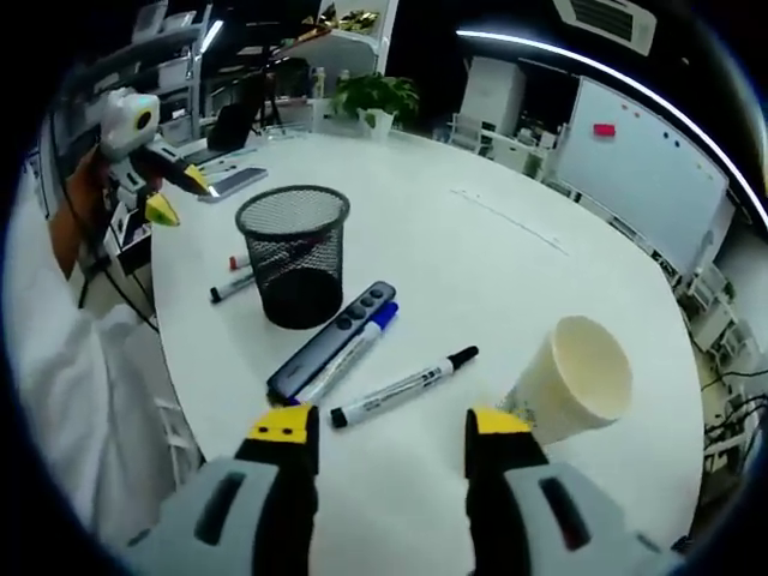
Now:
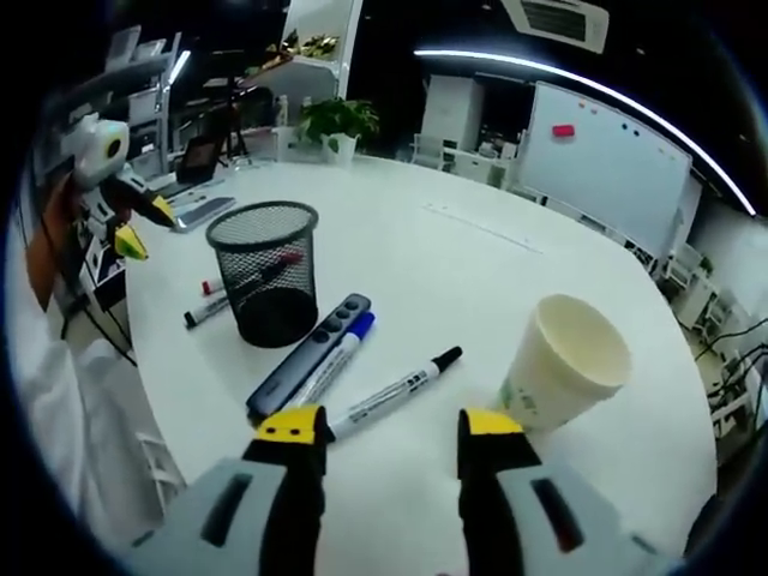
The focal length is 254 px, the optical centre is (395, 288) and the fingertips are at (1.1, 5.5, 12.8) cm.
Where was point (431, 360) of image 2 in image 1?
[447, 357]
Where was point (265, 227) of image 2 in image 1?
[296, 214]
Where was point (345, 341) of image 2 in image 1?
[366, 330]
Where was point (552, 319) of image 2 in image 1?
[565, 342]
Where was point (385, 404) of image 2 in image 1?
[398, 396]
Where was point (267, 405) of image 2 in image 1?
[286, 386]
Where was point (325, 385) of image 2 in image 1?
[344, 372]
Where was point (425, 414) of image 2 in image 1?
[436, 408]
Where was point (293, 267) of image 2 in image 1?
[321, 247]
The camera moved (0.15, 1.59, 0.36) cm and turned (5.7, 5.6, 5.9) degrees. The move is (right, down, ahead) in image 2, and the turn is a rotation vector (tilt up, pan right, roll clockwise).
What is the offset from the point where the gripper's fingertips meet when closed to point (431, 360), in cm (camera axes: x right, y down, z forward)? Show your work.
Match in image 1: (447, 357)
Lens distortion: small
Without the rotation = (447, 357) rotated by (-5.7, -5.6, -5.9) degrees = (431, 379)
Shift in y = 379 - 360 = 19 px
Pixels from centre = 379 - 288 = 91 px
Depth = (focal length * move down - pixels from centre * move ahead) / shift = (254 * 1.59 - 91 * 0.36) / 19 = (403.86 - 32.76) / 19 = 371.1 / 19 = 19.5 cm
Right of the camera ~ 2.9 cm
Down from the camera ~ 5.7 cm
From the fingertips = (right, down, depth) - fingertips = (2.9, 5.7, 19.5) - (1.1, 5.5, 12.8) = (1.8, 0.2, 6.7) cm
Is that point where the fingertips would close? no
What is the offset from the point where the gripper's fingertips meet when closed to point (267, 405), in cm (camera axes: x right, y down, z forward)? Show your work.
Match in image 1: (286, 386)
Lens distortion: too large to triangulate
Estimated depth ~ 14.0 cm
Right of the camera ~ -8.6 cm
Down from the camera ~ 7.8 cm
From the fingertips = (right, down, depth) - fingertips = (-8.6, 7.8, 14.0) - (1.1, 5.5, 12.8) = (-9.7, 2.3, 1.2) cm
Is that point where the fingertips would close? no
